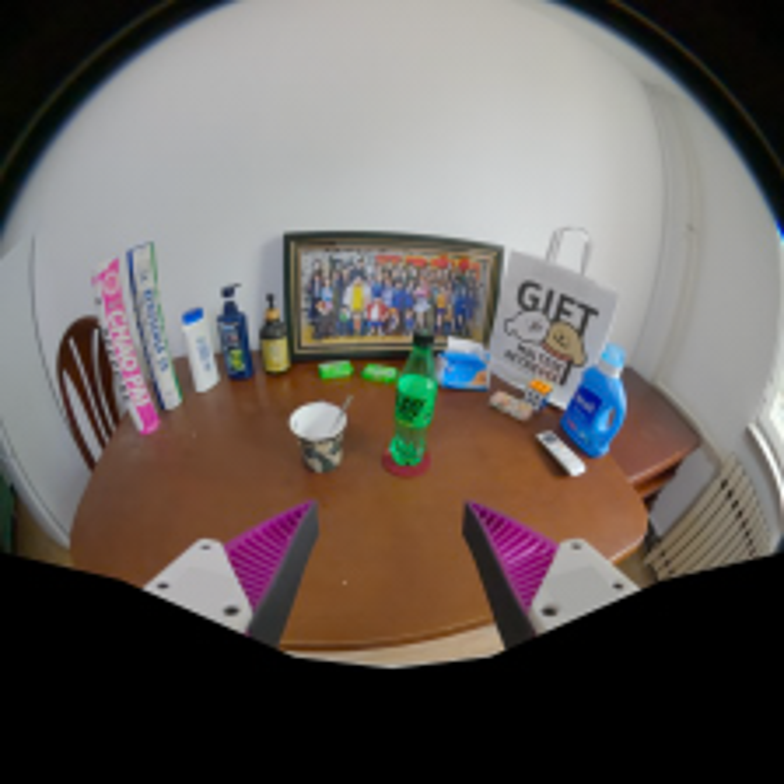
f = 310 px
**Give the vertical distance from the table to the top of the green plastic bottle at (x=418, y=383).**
240 millimeters.

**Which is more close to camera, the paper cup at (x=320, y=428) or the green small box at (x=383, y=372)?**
The paper cup.

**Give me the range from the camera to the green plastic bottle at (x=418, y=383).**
438 millimeters.

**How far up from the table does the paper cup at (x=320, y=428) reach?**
92 millimeters.

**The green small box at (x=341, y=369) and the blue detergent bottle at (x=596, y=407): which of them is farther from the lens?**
The green small box.

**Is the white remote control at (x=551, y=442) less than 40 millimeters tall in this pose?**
Yep.

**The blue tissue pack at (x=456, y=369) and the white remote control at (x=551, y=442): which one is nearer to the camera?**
The white remote control.

